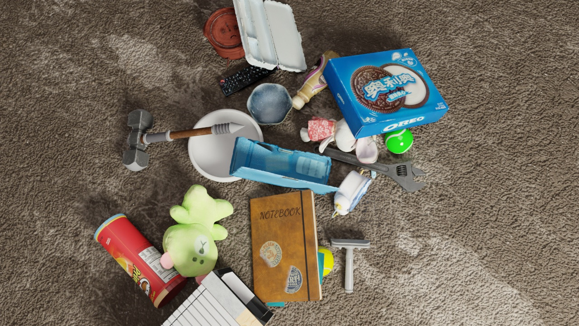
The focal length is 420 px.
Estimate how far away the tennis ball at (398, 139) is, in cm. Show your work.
Edge pixels: (384, 141), (413, 141)
Real span: about 6.8 cm
Span in pixels = 413 - 384 = 29 px
Depth = focal length * real span / span in pixels = 420 * 6.8 / 29 = 98.5 cm
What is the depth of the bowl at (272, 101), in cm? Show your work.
Edge pixels: (246, 104), (292, 104)
Real span: about 11.2 cm
Span in pixels = 292 - 246 = 46 px
Depth = focal length * real span / span in pixels = 420 * 11.2 / 46 = 102.3 cm
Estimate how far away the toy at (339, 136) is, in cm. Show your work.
Edge pixels: (300, 131), (378, 151)
Real span: about 18.9 cm
Span in pixels = sqrt((378 - 300)^2 + (151 - 131)^2) = 81 px
Depth = focal length * real span / span in pixels = 420 * 18.9 / 81 = 98.0 cm
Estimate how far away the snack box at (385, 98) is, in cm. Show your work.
Edge pixels: (323, 72), (447, 109)
Real span: about 30.4 cm
Span in pixels = sqrt((447 - 323)^2 + (109 - 72)^2) = 129 px
Depth = focal length * real span / span in pixels = 420 * 30.4 / 129 = 99.0 cm
